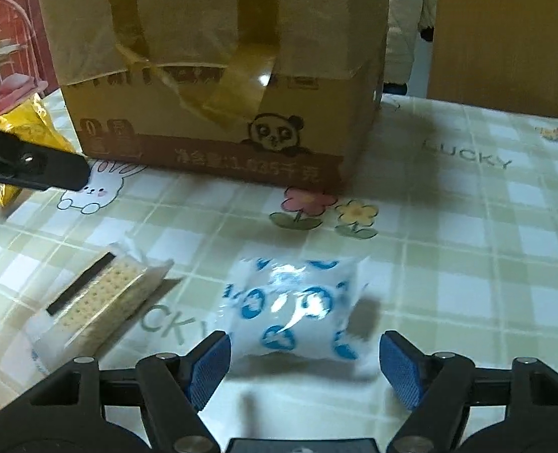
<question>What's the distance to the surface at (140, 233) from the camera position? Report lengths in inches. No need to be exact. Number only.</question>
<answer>11</answer>
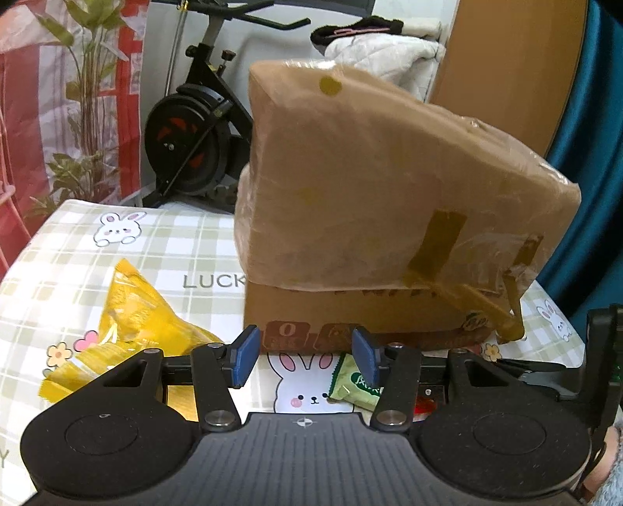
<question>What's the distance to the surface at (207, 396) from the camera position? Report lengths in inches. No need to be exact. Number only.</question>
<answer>3</answer>
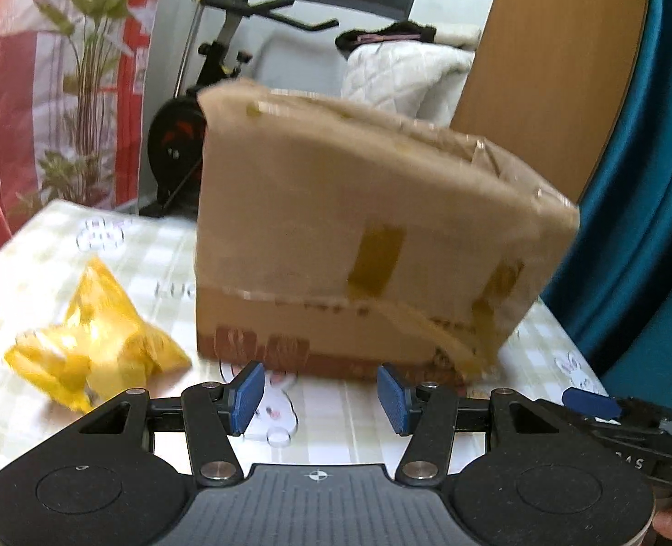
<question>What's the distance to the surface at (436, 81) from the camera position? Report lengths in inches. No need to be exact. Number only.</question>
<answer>28</answer>
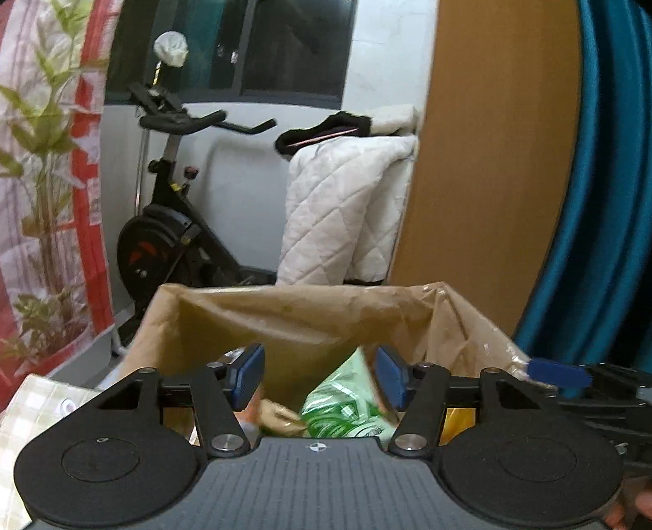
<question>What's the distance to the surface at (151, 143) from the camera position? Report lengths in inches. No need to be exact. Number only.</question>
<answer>49</answer>
